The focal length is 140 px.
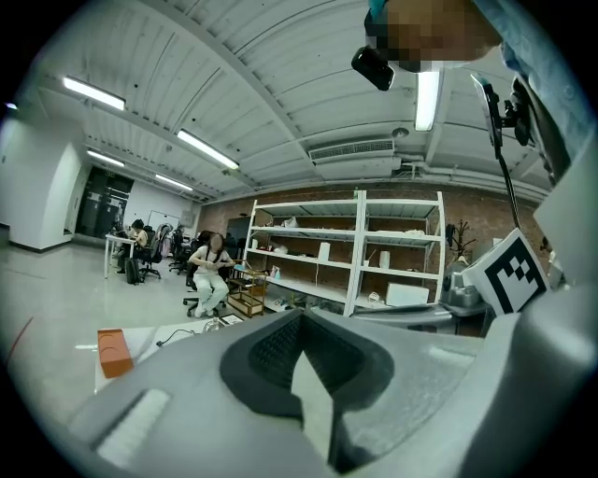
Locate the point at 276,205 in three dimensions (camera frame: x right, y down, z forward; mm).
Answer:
(-423, -600, 2304)

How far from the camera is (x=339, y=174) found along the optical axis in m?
2.212

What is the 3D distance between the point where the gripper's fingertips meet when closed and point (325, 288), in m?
2.078

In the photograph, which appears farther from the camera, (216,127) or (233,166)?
(233,166)

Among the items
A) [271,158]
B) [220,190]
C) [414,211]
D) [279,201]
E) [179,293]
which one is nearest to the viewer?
[414,211]

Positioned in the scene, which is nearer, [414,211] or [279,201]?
[414,211]

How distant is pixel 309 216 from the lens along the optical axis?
8.588 ft

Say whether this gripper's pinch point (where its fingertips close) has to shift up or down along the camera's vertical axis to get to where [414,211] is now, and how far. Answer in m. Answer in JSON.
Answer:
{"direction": "up", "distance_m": 0.448}

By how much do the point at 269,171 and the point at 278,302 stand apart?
2725 millimetres

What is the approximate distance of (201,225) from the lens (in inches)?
188.23

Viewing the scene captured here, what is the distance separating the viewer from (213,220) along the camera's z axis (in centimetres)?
437.5

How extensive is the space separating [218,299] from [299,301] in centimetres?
125.5

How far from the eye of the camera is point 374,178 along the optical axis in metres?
2.042

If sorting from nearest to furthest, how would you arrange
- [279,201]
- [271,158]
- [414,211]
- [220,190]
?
[414,211] < [271,158] < [279,201] < [220,190]

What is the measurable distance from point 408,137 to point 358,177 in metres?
1.008

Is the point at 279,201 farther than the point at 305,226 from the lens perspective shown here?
Yes

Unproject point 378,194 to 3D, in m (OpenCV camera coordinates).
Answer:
(1.279, -0.779, 2.106)

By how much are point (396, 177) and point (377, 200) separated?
849 mm

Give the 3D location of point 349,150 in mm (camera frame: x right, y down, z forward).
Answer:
(671, -1262, 1707)

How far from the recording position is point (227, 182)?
12.080 ft

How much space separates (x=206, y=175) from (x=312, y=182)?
2985 mm

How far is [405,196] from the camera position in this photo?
1.899 meters

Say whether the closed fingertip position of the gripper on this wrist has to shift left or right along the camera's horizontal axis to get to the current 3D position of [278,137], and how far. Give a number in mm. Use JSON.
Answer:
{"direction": "left", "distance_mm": 363}

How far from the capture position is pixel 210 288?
4.981 feet

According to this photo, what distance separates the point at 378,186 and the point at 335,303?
2.046 meters

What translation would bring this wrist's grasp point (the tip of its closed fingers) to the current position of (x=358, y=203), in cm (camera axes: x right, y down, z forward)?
(69.2, -52.9, 152.9)

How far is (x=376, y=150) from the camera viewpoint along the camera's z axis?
5.050 ft
